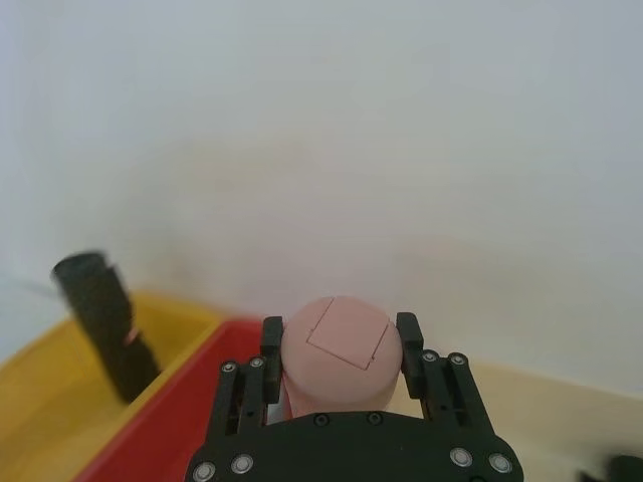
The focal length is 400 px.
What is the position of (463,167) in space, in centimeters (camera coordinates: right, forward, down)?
(9.5, 26.5, -4.9)

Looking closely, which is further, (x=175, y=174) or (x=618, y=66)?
(x=175, y=174)

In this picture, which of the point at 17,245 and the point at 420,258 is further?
the point at 17,245

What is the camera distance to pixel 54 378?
1.403ft

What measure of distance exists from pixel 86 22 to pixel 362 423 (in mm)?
401

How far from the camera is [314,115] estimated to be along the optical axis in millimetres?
293

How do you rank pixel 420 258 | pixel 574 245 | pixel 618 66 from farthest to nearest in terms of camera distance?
pixel 420 258
pixel 574 245
pixel 618 66

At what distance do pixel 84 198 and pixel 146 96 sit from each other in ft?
0.597

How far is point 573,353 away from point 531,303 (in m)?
0.052

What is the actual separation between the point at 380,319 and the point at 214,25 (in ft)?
0.849

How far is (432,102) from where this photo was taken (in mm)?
255

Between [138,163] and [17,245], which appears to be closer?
[138,163]

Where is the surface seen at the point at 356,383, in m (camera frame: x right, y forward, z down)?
(0.013, 0.145, 0.052)

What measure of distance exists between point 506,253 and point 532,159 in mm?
70

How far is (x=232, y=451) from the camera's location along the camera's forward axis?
10.4 centimetres

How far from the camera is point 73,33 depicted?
0.357 metres

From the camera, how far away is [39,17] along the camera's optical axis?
366 mm

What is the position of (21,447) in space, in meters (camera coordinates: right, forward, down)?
(-0.291, 0.381, 0.201)

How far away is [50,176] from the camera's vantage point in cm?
47.5

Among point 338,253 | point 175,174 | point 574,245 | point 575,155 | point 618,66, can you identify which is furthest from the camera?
point 175,174

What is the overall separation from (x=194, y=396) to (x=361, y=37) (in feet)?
1.087

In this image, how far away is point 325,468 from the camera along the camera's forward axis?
0.098 meters

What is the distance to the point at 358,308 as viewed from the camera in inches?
6.44
